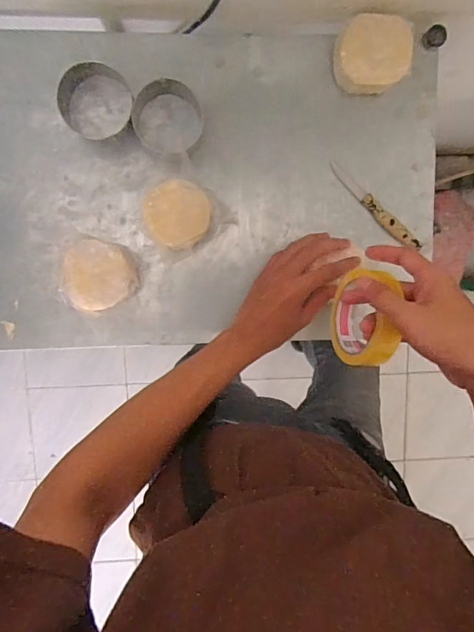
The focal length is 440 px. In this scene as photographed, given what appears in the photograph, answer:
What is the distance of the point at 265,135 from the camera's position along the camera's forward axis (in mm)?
562

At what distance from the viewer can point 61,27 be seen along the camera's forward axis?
1.653ft

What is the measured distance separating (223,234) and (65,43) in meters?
0.288

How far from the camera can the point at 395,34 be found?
494 mm

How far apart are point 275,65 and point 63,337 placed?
441 mm

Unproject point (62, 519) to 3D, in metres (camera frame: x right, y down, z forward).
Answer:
(-0.129, 0.150, 0.322)

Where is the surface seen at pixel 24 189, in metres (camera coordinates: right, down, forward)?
(-0.271, -0.161, 0.553)

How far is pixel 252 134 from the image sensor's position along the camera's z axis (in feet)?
1.840

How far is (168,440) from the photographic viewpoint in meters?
0.407

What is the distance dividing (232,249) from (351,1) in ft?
1.063

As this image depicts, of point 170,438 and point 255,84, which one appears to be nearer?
point 170,438

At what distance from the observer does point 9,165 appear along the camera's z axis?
1.807 ft

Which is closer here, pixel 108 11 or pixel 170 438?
pixel 170 438

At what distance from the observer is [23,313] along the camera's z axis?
1.867 feet

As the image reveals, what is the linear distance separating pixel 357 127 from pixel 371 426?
441 mm

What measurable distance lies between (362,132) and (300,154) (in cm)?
8.4

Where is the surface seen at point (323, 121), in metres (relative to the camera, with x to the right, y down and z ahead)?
(0.111, -0.247, 0.552)

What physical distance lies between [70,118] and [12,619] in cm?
48.9

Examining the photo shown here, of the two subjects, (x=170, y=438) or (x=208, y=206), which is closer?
(x=170, y=438)

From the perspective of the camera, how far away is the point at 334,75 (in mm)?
533

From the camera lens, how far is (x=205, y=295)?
1.895ft
